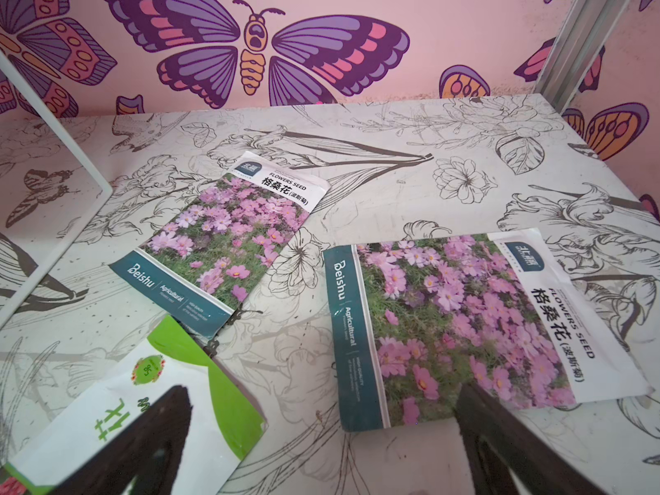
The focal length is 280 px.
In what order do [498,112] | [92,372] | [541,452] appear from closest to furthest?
[541,452]
[92,372]
[498,112]

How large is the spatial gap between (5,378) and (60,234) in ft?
0.413

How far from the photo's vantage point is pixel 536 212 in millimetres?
247

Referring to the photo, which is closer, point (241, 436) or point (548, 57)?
point (241, 436)

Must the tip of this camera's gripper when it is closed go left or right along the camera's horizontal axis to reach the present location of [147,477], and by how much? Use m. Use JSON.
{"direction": "left", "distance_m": 0.050}

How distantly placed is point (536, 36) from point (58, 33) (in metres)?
0.620

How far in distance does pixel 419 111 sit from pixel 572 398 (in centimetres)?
31.1

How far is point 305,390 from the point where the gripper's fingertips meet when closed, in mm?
83

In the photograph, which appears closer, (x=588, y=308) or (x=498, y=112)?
(x=588, y=308)

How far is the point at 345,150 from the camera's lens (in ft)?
1.030

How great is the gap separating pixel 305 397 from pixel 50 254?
0.844 feet

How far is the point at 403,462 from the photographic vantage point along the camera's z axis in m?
0.149

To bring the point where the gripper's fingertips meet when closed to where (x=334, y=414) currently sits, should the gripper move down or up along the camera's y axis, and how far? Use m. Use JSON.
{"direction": "down", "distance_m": 0.041}

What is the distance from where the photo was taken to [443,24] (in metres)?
0.347

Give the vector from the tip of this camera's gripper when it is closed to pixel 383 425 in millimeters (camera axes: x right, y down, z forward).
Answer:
(30, 38, 53)

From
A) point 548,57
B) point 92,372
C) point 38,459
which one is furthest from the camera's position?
point 548,57

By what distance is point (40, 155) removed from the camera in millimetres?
338

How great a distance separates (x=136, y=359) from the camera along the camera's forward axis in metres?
0.183

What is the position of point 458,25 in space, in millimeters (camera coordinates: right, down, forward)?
(159, -258, 347)

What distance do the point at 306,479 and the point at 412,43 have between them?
0.435 meters

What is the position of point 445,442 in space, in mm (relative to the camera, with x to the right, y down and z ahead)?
(62, 99, 154)

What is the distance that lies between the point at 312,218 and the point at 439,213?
0.376ft

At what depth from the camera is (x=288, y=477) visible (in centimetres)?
14.6

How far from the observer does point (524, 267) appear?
0.204m

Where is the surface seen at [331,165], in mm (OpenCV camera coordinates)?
(1, -83, 299)

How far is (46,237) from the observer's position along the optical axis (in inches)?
10.00
